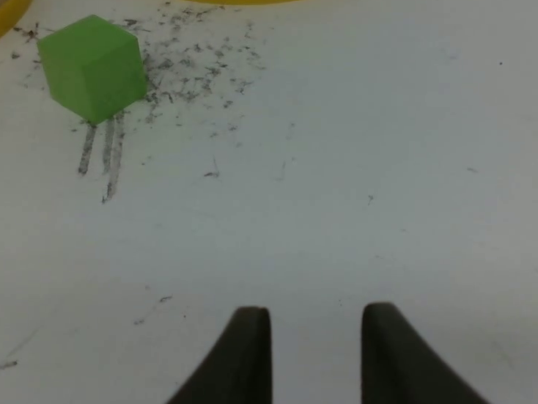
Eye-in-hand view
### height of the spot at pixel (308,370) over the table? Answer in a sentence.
It's 0.000 meters up.

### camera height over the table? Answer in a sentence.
It's 0.209 meters up.

